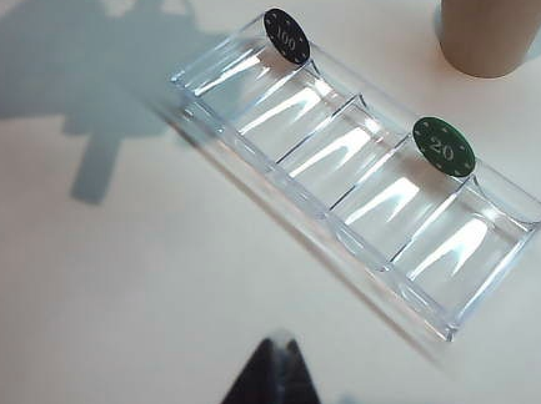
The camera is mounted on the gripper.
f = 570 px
The approach-axis offset between the TCP and the green chip is 18 cm.
Moving straight along its axis, the tool tip reaches the level of the tray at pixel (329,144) after 21 cm.
The lateral move that lines the hand up with the green chip is 6 cm to the right.
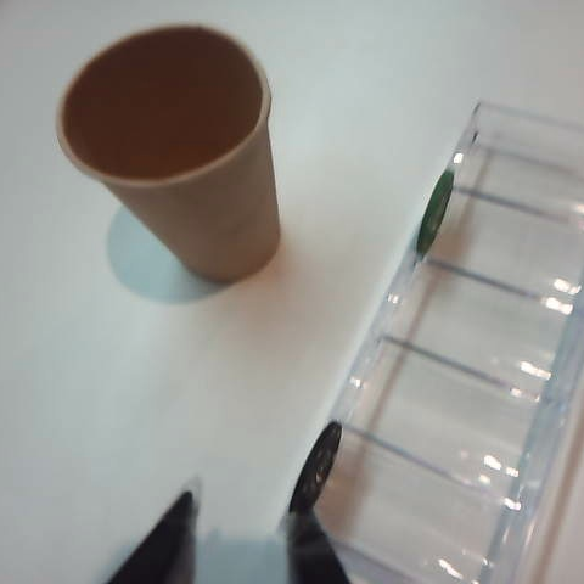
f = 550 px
The approach-axis offset between the TCP and the cup is 16 cm.
The lateral move that lines the hand up with the cup is 5 cm to the left.
